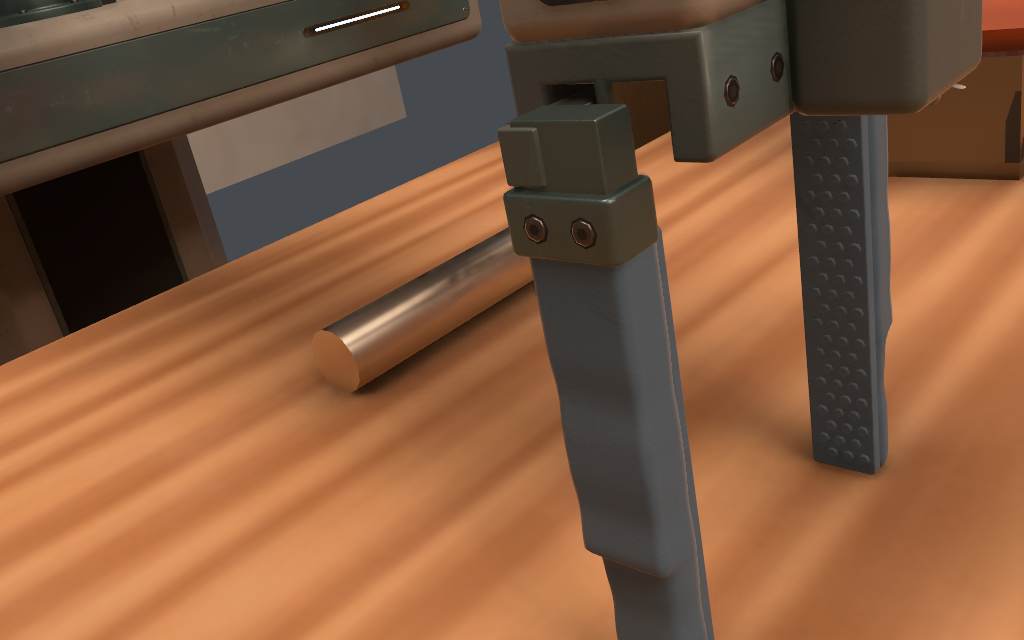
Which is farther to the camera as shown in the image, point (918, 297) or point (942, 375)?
point (918, 297)

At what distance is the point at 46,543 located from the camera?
0.293m

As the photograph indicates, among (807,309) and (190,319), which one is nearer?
(807,309)

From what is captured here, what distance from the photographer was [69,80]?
579 mm

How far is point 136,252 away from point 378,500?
67.7cm

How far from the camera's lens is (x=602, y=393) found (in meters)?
0.158

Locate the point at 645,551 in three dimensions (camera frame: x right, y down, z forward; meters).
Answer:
(0.024, 0.041, 0.168)

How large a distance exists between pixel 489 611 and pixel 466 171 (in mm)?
432

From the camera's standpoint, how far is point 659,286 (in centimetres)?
15.3

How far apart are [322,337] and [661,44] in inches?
9.05

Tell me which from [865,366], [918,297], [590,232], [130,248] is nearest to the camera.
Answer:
[590,232]

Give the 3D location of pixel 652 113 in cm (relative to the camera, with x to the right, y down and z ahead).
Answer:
(2.4, -3.5, 15.9)

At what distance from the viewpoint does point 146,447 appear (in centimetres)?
34.1

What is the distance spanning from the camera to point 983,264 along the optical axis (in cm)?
34.9

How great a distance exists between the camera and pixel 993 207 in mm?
397

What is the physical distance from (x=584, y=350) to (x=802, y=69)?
5.8 centimetres

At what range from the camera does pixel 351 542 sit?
0.263 m

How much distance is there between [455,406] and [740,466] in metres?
0.105

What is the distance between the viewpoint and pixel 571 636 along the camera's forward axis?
0.213 meters

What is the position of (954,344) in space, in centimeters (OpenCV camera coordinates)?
(14.1, 0.8, 30.0)

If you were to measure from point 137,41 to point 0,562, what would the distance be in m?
0.417

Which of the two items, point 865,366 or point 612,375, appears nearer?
point 612,375

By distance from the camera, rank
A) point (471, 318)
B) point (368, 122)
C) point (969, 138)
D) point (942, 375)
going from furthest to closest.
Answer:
point (368, 122) > point (969, 138) > point (471, 318) > point (942, 375)
